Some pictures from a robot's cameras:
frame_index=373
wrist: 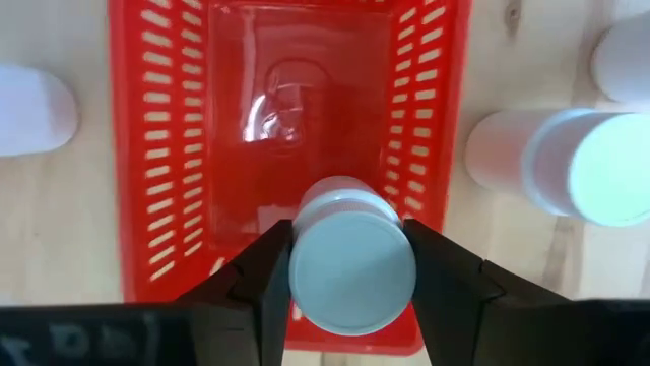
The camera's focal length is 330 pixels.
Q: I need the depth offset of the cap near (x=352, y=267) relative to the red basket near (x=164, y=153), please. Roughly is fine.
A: approximately -4cm
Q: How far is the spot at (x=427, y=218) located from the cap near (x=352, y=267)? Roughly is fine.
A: approximately 5cm
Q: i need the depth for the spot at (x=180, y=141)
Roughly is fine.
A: approximately 14cm
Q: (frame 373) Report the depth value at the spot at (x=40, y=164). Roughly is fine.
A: approximately 17cm
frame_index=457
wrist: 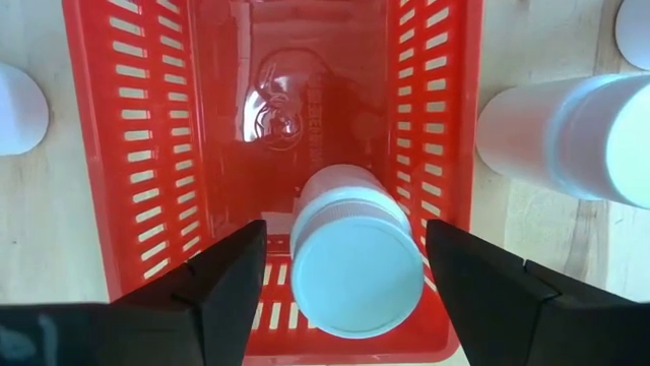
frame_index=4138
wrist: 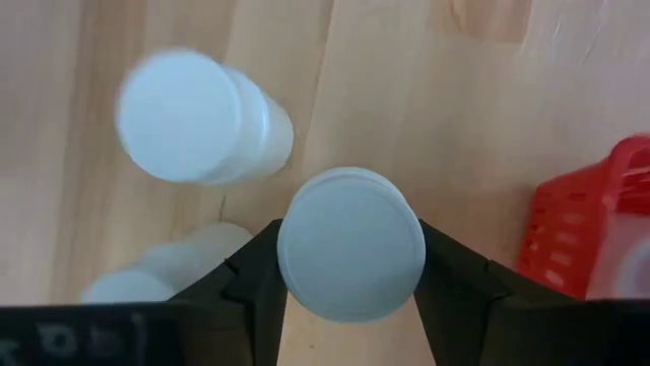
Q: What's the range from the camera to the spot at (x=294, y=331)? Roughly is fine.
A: approximately 16cm
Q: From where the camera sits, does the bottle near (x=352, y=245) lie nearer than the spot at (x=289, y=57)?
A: yes
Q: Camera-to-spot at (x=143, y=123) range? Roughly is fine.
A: approximately 9cm
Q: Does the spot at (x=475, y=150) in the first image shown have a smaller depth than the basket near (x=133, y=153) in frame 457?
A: no
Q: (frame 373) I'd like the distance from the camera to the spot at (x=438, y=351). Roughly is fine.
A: approximately 8cm
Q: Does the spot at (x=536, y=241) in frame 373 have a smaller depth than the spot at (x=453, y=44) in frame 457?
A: no
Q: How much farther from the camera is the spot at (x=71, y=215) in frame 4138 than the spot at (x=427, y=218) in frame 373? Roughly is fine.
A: 4cm
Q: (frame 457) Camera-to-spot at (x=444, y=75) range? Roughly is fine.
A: approximately 10cm
